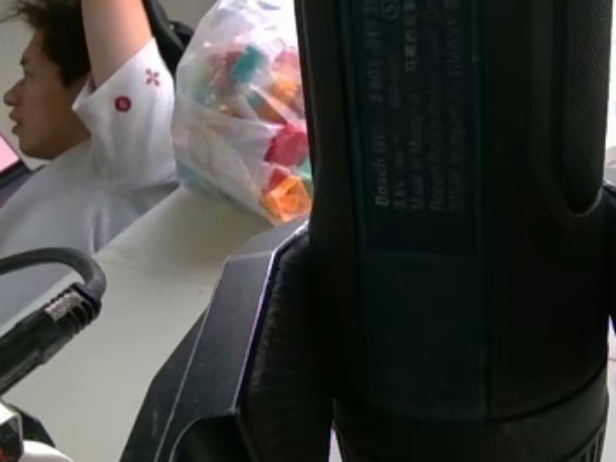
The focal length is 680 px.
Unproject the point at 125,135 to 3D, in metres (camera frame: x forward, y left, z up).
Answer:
(0.922, 0.237, 0.126)

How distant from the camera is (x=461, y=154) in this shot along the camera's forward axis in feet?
0.21

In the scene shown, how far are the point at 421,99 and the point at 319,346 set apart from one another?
34 millimetres

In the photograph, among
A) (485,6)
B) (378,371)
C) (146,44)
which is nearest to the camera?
(485,6)

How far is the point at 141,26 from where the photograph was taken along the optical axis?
0.93 metres

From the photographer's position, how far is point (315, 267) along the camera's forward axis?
81mm

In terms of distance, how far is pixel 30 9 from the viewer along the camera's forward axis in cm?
97.8

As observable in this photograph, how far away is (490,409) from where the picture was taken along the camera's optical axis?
0.249 ft

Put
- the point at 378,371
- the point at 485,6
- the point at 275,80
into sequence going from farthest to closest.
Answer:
the point at 275,80
the point at 378,371
the point at 485,6

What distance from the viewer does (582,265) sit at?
71 millimetres

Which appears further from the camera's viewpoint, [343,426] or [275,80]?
[275,80]

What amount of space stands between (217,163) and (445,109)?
1.662 feet

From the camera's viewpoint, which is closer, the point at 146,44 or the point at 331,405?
the point at 331,405

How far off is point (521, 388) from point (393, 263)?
0.069 feet

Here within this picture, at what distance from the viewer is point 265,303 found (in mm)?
73

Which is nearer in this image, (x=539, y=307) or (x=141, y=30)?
(x=539, y=307)

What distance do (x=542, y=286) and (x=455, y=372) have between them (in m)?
0.01

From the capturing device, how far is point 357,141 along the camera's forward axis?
0.225ft

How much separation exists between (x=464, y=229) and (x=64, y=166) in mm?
959

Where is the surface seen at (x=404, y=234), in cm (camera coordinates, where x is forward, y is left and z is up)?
(7.0, -1.0, 0.0)

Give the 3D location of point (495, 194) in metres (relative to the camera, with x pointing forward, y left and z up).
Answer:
(0.065, -0.019, 0.004)

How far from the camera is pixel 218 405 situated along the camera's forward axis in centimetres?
6.3
